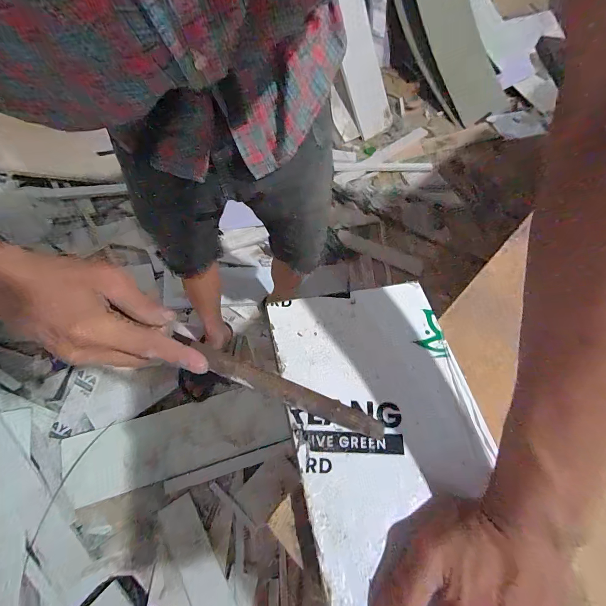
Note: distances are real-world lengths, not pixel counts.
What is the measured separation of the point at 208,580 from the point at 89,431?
502mm

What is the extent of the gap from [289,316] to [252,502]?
78.8cm

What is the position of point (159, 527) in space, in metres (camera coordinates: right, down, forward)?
(-0.373, 0.582, 0.844)

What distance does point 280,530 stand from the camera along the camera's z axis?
243 millimetres

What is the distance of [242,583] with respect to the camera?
0.797 meters

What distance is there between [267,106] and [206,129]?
88 millimetres

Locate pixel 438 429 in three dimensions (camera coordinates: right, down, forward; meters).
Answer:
(0.114, 0.107, 0.274)

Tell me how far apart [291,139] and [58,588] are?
110.2 cm

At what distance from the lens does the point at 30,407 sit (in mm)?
902

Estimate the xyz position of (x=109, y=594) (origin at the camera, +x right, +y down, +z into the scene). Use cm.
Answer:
(-45.7, 69.0, 76.8)

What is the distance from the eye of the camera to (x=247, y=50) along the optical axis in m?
0.389

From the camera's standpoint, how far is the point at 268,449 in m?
0.945

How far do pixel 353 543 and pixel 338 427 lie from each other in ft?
0.253

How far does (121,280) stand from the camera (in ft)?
0.895

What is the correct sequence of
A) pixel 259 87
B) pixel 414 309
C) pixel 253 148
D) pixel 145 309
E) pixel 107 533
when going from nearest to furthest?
pixel 145 309 → pixel 414 309 → pixel 259 87 → pixel 253 148 → pixel 107 533

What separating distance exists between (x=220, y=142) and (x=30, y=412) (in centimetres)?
93.4

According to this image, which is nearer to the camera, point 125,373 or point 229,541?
point 229,541

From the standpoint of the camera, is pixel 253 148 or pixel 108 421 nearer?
pixel 253 148

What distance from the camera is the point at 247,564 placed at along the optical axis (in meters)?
0.812

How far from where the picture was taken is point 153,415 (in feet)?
3.169

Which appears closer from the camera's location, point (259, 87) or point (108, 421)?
point (259, 87)

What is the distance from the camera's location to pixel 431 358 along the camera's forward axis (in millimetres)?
304

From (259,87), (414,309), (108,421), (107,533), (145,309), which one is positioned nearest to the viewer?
(145,309)
